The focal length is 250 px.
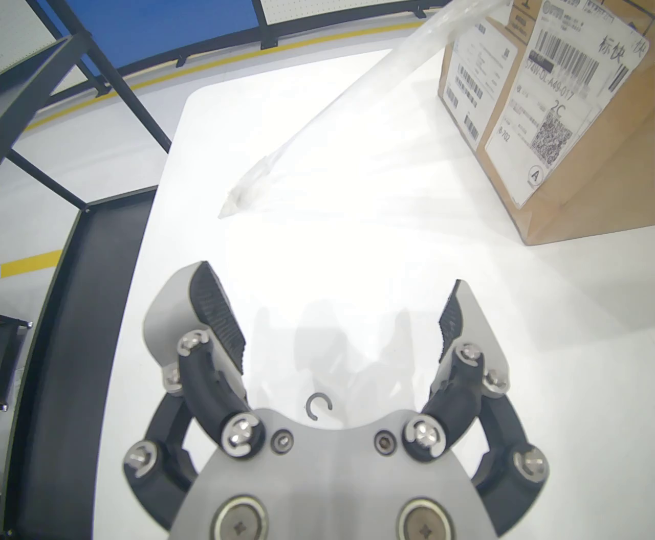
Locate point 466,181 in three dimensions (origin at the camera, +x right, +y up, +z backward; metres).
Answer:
(0.134, 0.089, -0.243)

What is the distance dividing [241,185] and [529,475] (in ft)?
1.012

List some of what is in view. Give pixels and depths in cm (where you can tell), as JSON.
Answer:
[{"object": "box", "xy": [564, 129], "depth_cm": 14.3}, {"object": "black shelf", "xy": [56, 328]}]

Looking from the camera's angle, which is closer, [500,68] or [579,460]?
[579,460]

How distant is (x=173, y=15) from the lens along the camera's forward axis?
1548 millimetres

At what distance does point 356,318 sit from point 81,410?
57.9cm

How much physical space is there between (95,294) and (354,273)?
2.103ft

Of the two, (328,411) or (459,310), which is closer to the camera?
(459,310)

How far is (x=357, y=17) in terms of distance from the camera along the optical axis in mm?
1750

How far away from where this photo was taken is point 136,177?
1286mm

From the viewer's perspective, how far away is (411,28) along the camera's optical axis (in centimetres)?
170.9

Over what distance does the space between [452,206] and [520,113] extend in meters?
0.087

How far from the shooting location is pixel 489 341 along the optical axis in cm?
9.1

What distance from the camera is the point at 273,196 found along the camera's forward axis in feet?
0.873

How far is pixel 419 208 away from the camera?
236 mm

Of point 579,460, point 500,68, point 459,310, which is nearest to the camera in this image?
point 459,310

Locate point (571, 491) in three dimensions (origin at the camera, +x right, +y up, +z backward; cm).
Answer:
(15.7, -14.6, -13.8)

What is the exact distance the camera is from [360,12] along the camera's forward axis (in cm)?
172.7
